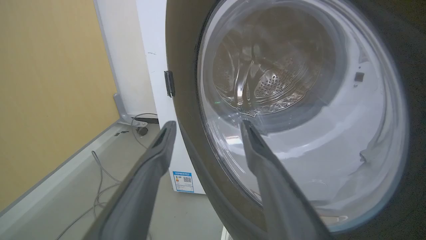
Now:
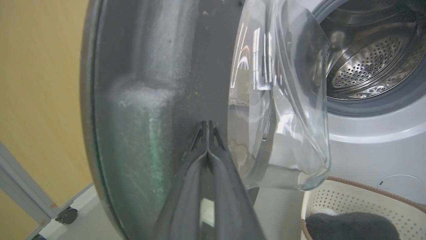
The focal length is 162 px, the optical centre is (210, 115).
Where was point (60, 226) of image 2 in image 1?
out of view
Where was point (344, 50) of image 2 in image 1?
[259, 65]
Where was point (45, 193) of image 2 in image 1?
out of view
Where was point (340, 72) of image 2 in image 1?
[260, 83]
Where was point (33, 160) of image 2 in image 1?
out of view
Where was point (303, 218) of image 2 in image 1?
out of view
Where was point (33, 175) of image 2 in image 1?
out of view
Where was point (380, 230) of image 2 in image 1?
out of view
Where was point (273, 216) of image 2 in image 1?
out of view
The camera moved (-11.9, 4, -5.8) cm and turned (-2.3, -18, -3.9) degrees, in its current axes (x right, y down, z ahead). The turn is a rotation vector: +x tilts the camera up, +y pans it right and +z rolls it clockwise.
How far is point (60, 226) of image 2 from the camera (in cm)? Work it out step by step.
In image 1: out of view, so can't triangulate
Estimated depth ≈ 58.9 cm
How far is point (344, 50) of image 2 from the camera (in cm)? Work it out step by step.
In image 1: (259, 65)
Lens distortion: too large to triangulate
Estimated depth ≈ 66.5 cm
